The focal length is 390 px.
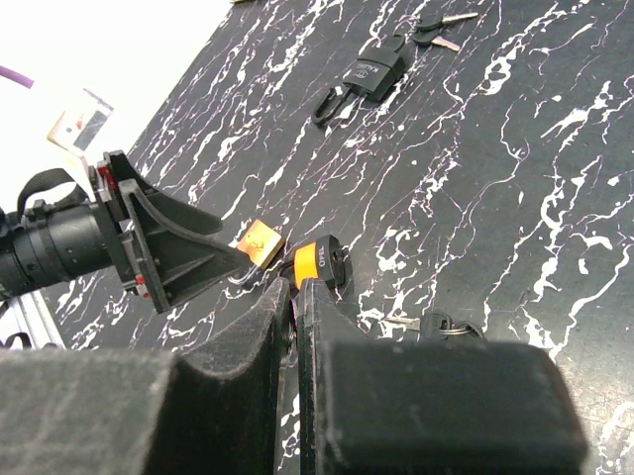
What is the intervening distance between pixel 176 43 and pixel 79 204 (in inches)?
21.09

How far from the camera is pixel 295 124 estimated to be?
486mm

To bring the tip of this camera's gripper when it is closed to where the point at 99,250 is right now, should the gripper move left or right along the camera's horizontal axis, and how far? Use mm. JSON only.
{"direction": "left", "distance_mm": 158}

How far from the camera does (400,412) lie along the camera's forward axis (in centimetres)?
3.1

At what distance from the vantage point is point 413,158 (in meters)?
0.371

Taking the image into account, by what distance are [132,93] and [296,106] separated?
0.372 metres

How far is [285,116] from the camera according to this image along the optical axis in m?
0.502

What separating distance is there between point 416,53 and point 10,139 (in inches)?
24.30

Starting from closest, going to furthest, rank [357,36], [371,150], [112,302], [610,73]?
1. [610,73]
2. [371,150]
3. [357,36]
4. [112,302]

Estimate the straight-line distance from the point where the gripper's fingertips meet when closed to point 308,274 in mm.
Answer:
203

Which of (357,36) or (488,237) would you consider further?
(357,36)

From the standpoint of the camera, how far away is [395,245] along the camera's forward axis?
1.125ft

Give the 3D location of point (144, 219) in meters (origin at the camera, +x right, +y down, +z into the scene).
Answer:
(-0.122, -0.015, 0.273)

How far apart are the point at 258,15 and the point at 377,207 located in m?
0.486

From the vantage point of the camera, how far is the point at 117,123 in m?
0.693

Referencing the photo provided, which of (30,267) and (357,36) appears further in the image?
(357,36)

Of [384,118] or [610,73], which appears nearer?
[610,73]

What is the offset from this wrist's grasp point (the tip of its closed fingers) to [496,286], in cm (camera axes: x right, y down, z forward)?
(14.0, 1.7, 13.6)

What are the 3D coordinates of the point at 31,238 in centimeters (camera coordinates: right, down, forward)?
(-20.6, -0.2, 27.7)

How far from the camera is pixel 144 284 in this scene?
30.4 cm

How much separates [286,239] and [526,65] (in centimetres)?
27.9

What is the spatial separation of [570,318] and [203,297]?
1.153ft

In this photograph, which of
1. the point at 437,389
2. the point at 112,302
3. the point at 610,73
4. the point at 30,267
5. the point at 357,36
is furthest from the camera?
the point at 112,302

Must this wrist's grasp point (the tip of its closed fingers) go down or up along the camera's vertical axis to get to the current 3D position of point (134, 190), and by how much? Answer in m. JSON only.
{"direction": "up", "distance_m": 0.050}

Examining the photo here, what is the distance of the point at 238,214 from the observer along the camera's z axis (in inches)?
18.55

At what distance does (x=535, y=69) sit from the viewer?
0.343 meters

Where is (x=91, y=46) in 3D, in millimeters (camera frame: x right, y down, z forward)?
(-368, -318, 627)
